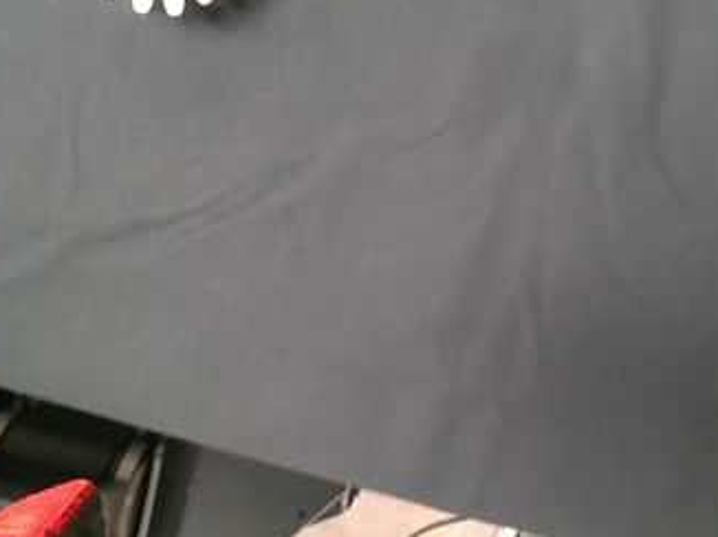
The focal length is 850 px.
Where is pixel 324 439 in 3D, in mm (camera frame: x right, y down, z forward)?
(-12, 64, 318)

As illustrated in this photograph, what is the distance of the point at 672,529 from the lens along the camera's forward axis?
0.319 meters

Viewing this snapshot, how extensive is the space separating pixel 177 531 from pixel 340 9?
2.821 feet

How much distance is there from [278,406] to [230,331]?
0.109 feet

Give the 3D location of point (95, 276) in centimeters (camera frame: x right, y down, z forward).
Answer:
(-9.2, 0.3, 30.7)

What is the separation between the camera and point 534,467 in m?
0.316

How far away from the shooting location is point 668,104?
0.928ft

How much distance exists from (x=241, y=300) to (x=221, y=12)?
98 mm

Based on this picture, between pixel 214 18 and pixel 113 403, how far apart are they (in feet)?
0.467

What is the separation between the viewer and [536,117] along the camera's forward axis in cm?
28.7

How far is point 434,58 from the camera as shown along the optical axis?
28.3 centimetres

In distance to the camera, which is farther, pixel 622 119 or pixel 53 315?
pixel 53 315

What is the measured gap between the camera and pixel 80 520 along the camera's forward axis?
0.304ft

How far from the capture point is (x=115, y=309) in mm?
309

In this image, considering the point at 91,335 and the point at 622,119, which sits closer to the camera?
the point at 622,119

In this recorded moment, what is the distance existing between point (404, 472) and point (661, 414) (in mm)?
100

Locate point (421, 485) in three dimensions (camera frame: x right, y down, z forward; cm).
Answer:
(2.4, 8.3, 32.1)

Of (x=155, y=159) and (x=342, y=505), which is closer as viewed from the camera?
(x=155, y=159)

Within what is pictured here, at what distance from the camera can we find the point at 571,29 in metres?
0.278

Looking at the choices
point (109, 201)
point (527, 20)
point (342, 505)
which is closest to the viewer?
point (527, 20)

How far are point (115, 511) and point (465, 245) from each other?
2.550 ft

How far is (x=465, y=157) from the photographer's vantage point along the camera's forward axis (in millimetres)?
291

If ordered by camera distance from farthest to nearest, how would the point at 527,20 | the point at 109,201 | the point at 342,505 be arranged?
the point at 342,505, the point at 109,201, the point at 527,20
